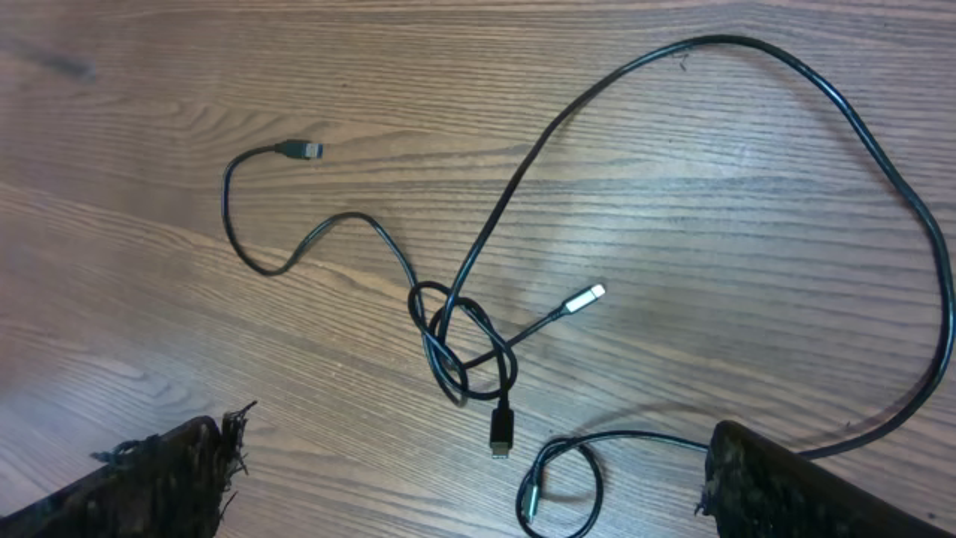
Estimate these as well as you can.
Do I correct left or right to get aligned with the black plug at (293, 148)?

left

Need depth of the black plug at (293, 148) from the camera. Measure in mm.

421

